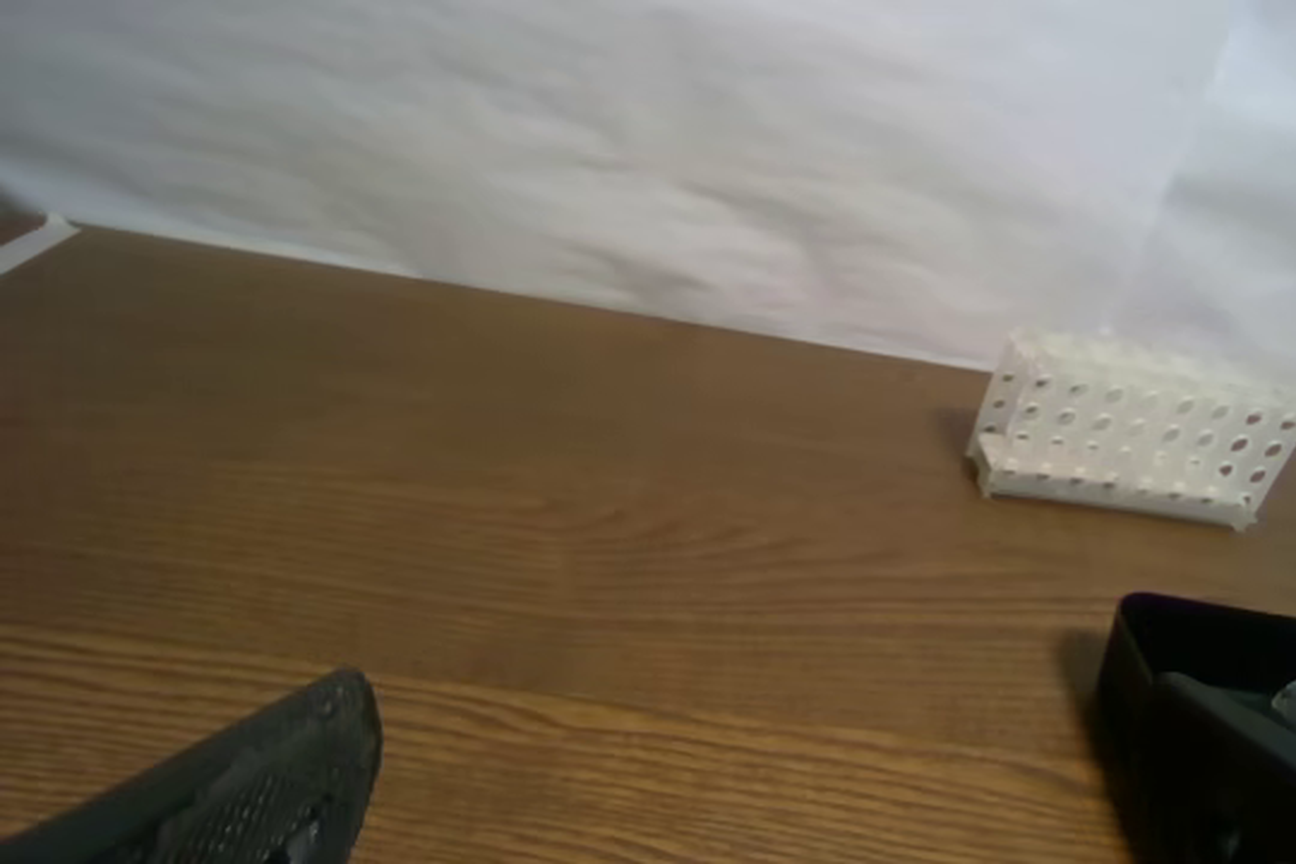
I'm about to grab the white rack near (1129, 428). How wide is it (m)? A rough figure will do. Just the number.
0.10
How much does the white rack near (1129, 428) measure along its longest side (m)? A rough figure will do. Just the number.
0.19
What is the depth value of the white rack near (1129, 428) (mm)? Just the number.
467
